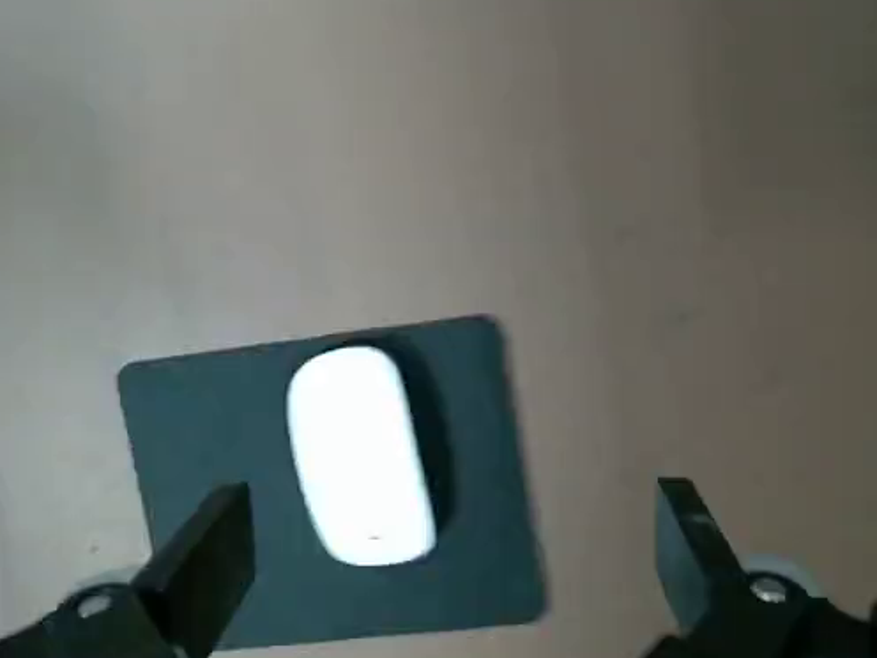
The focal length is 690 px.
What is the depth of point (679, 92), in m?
0.32
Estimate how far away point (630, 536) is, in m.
0.34
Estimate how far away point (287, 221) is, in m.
0.34
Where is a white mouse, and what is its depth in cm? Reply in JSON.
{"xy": [356, 453], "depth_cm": 33.5}
